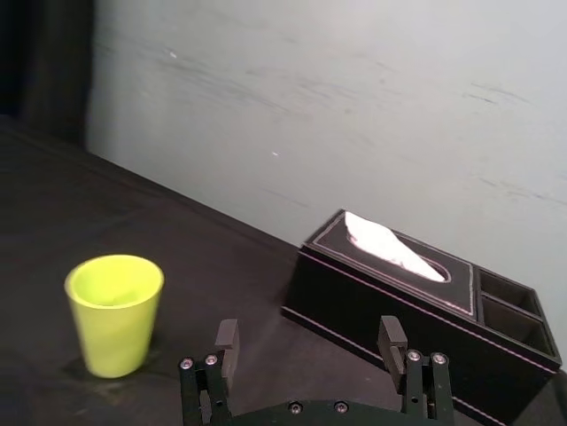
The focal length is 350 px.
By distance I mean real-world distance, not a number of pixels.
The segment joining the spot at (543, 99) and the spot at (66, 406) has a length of 72.0 centimeters.
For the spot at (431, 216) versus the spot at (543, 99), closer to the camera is the spot at (543, 99).
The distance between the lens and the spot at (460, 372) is 31.9 centimeters.
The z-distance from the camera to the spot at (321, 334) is 37.6 centimeters.
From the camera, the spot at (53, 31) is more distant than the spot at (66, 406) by 50.6 centimeters.
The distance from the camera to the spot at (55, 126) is 84.7 centimeters.
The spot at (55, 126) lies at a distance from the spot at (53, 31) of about 21.2 centimeters.
